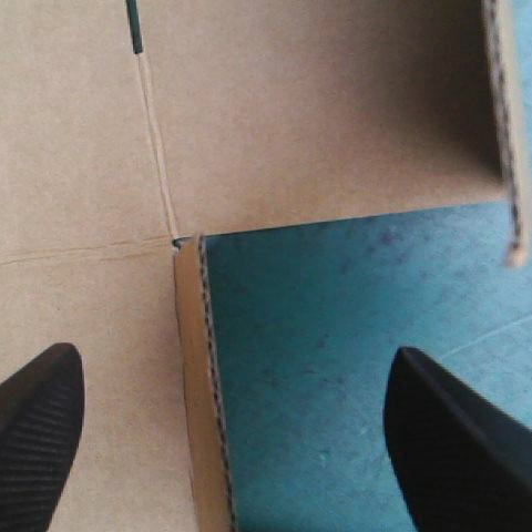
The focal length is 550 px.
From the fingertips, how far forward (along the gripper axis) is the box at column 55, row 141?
8cm
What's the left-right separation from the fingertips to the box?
6cm left
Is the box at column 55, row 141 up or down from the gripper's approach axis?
up
